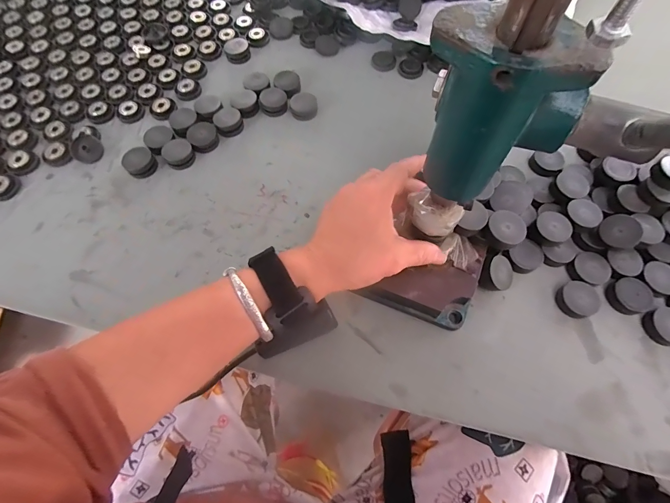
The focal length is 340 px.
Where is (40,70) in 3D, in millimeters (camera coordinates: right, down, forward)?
(-400, -246, 461)

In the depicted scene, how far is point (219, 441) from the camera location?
0.357m

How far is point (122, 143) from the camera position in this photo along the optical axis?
405 mm

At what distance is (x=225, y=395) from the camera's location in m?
0.373

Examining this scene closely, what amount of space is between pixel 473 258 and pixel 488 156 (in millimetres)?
134

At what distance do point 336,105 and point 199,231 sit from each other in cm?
23.3

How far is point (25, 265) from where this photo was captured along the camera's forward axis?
34.7cm

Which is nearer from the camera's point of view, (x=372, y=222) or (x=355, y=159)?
(x=372, y=222)

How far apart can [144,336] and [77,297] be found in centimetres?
18.3

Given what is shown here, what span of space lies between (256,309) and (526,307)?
9.76 inches

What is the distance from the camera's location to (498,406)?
0.285 metres

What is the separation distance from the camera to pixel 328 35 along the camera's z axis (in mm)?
475

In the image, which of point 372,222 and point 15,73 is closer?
point 372,222

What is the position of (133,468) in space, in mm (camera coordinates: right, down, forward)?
(-199, 214, 335)

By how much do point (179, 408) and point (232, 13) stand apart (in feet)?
1.758

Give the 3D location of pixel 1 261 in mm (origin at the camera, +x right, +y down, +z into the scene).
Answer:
(-343, 10, 350)

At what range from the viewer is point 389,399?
29.0 centimetres

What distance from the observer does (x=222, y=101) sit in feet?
1.395

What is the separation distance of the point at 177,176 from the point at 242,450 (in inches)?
12.41

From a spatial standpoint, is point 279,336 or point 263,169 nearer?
point 279,336

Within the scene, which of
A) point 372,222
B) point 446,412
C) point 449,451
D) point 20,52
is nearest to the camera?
point 372,222

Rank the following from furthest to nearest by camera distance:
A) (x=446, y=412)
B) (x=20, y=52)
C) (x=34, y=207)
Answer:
(x=20, y=52) > (x=34, y=207) > (x=446, y=412)

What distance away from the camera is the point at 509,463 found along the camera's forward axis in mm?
306
